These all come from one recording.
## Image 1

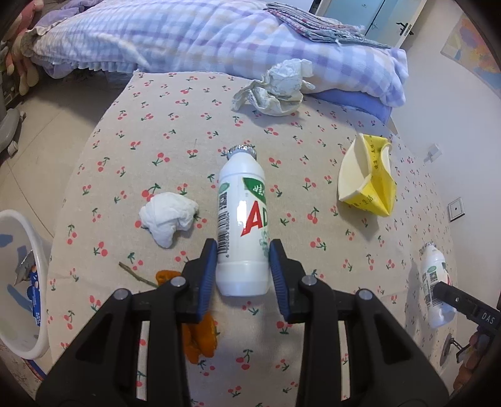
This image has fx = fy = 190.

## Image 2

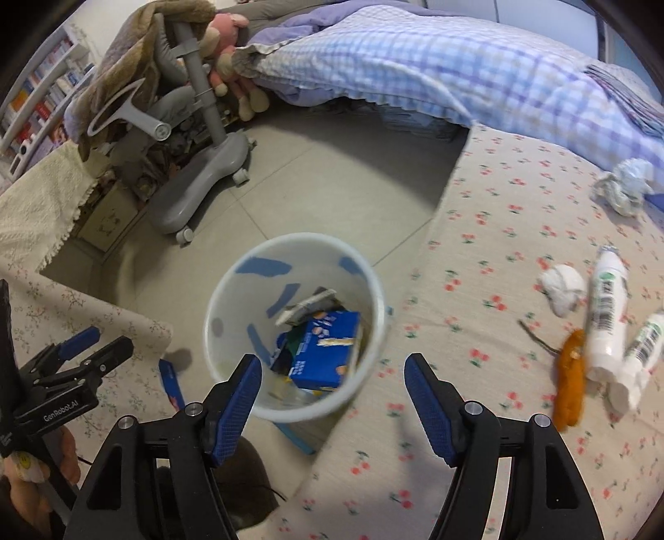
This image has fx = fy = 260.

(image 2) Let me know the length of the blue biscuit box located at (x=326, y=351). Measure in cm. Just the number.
9.3
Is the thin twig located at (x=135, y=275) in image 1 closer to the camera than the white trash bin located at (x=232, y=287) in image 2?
yes
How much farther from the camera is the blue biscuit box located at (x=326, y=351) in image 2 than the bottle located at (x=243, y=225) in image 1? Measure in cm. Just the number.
15.2
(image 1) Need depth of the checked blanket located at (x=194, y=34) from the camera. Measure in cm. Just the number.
26.4
